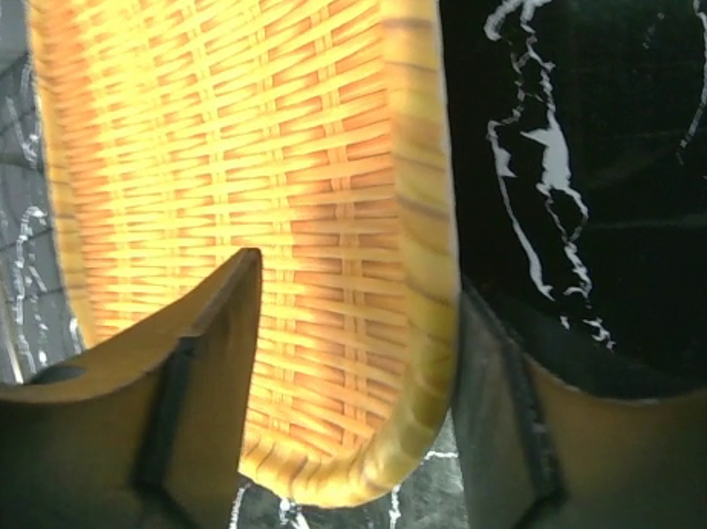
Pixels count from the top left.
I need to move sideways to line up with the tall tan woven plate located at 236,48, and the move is 32 millimetres left.
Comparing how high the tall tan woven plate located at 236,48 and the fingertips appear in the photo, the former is higher.
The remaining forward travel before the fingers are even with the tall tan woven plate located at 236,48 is 61 millimetres.
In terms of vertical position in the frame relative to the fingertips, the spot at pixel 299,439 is further down.
